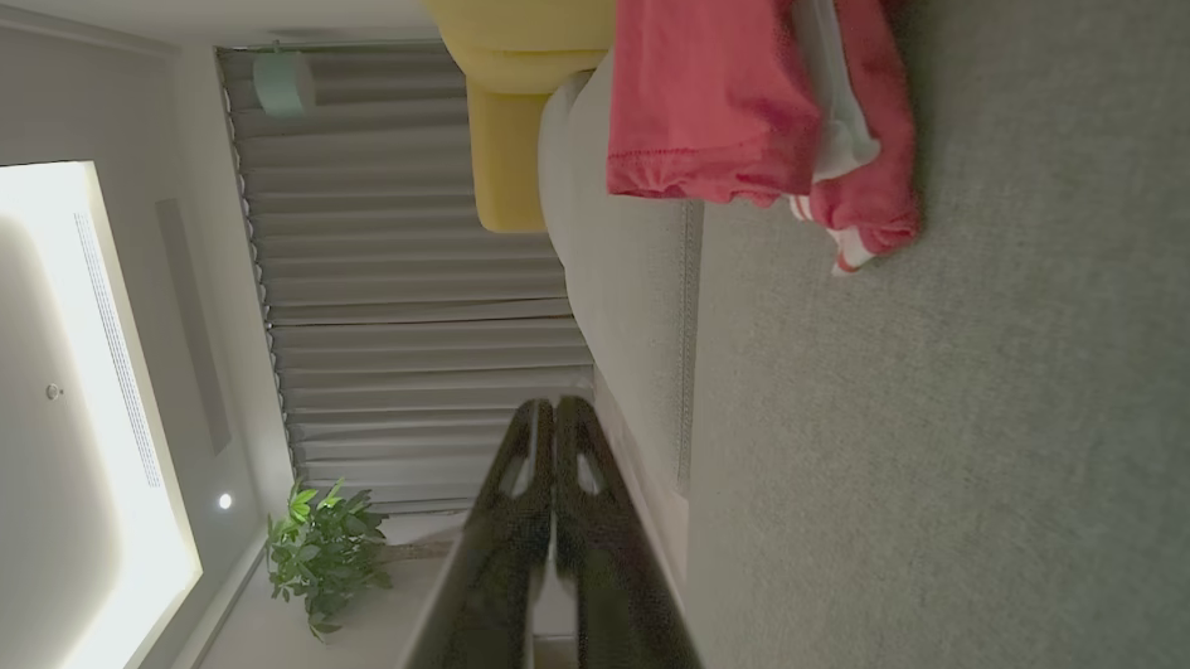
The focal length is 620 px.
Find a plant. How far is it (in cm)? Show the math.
Pixel: (326, 539)
Endpoints: (273, 591), (373, 512)
Apparent size = sqrt((373 - 273)**2 + (591 - 512)**2) = 127 px
True size ~ 68.1 cm
Distance from the camera = focal length * true size / apparent size = 620 * 68.1 / 127 = 332.5 cm
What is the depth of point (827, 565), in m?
0.220
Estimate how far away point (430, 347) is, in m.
3.896
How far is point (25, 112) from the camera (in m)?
2.322
